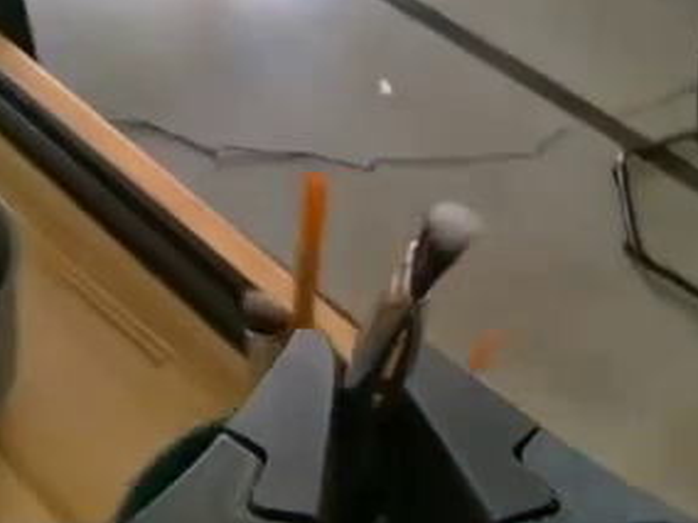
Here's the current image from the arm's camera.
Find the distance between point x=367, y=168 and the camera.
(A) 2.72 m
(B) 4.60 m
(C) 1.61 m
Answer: C
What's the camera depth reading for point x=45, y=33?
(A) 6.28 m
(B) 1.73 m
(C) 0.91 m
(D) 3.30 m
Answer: B
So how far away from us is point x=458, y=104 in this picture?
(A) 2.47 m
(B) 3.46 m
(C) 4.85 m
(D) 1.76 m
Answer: D
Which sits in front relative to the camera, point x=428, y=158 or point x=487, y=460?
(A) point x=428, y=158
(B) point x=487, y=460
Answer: B
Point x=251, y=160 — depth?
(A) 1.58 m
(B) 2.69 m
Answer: A
